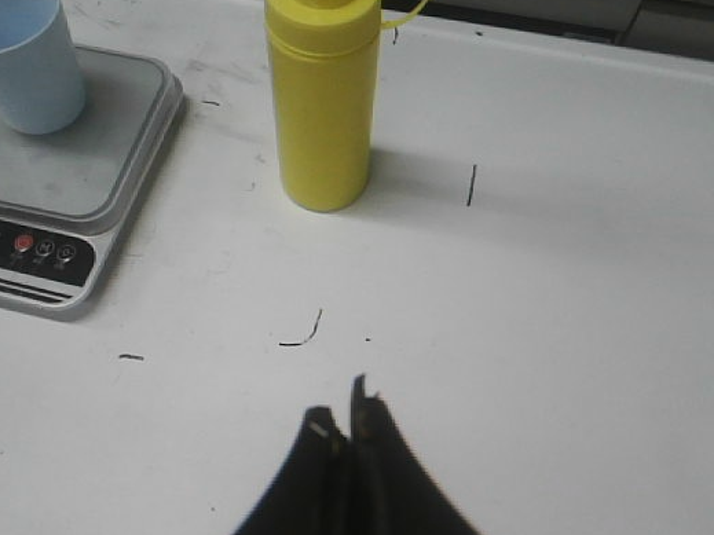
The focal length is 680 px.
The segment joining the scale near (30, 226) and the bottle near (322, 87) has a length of 22 cm.
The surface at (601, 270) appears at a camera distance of 46 cm.
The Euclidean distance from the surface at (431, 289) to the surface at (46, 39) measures 28 cm.
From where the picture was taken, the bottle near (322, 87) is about 36 cm away.
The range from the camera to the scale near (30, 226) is 44 cm.
